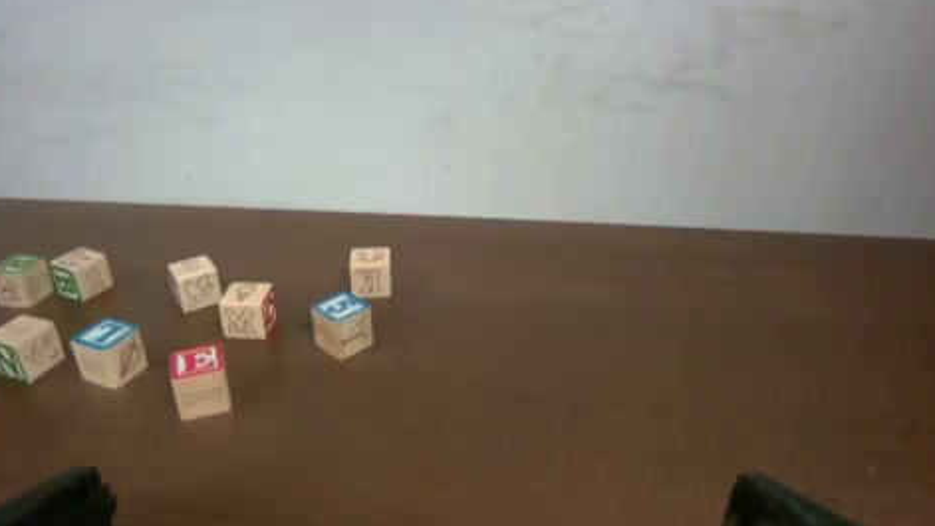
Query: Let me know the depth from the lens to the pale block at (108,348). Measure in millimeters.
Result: About 396 mm from the camera.
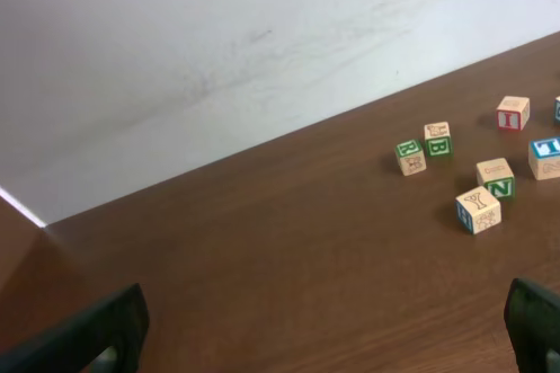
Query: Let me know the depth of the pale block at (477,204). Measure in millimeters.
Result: About 354 mm from the camera.
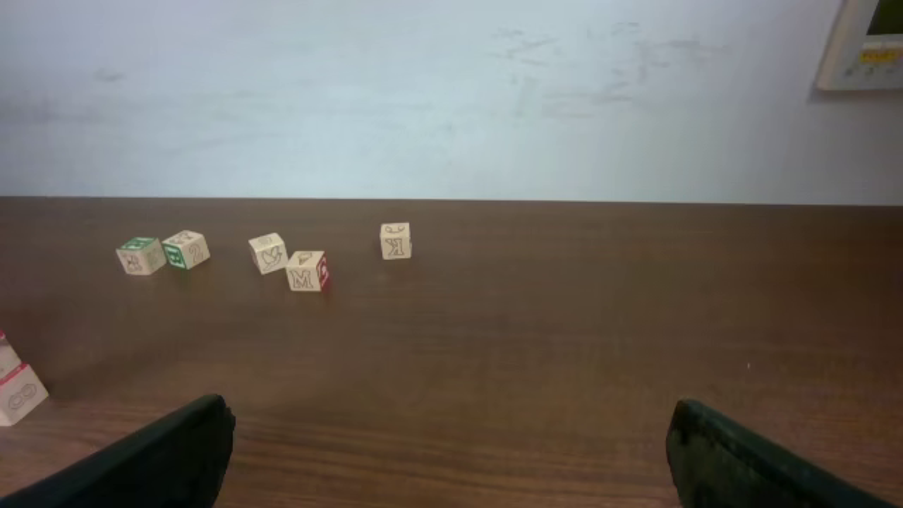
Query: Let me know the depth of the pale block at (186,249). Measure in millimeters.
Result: About 488 mm from the camera.
